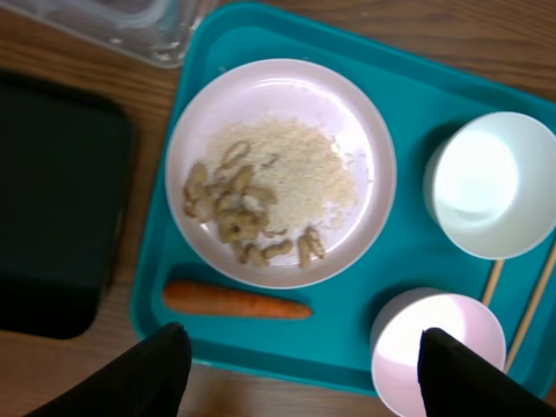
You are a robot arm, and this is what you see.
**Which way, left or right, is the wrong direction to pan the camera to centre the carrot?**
right

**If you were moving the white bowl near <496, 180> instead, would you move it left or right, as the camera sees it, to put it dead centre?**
left

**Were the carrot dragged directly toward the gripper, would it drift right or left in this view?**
right

